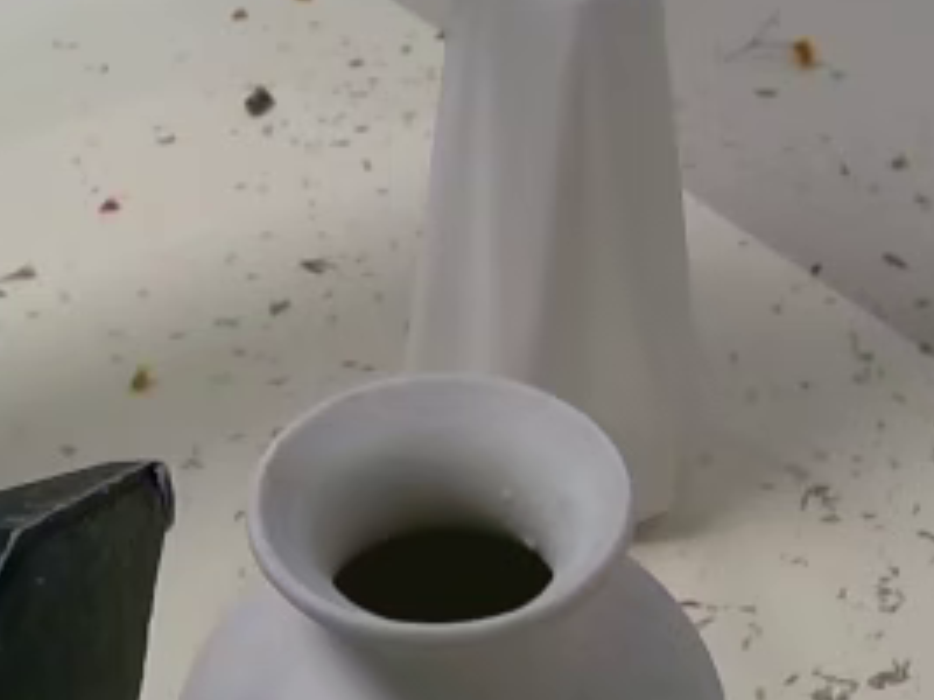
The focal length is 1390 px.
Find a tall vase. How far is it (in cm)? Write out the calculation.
Position in the image: (564, 197)
Endpoints: (425, 224), (683, 224)
Apparent size = 683 - 425 = 258 px
True size ≈ 6.0 cm
Depth = focal length × true size / apparent size = 1390 × 6.0 / 258 = 32.3 cm
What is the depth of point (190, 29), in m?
0.613
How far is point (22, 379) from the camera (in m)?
0.410
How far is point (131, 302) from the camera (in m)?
0.443
